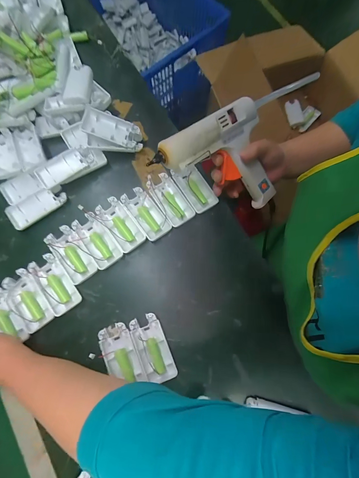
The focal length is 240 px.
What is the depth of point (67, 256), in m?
0.38
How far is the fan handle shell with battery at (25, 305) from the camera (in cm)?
37.1
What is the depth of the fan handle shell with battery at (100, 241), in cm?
39.2
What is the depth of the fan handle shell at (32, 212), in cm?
40.7
